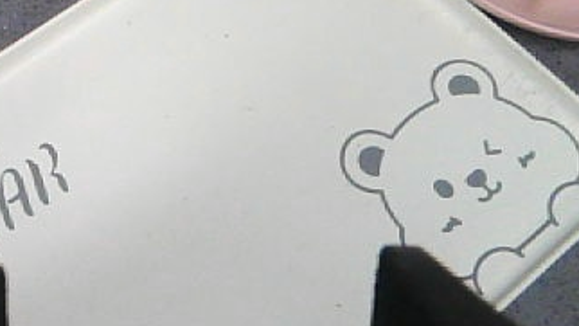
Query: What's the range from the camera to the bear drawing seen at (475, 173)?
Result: 0.464 meters
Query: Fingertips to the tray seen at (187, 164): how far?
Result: 0.344 meters
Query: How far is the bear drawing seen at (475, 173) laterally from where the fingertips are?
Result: right: 0.156 meters
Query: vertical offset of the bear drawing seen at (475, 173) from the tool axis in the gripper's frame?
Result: down: 0.140 meters
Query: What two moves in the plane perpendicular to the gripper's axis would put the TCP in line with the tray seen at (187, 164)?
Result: right: 0.006 meters, then down: 0.136 meters
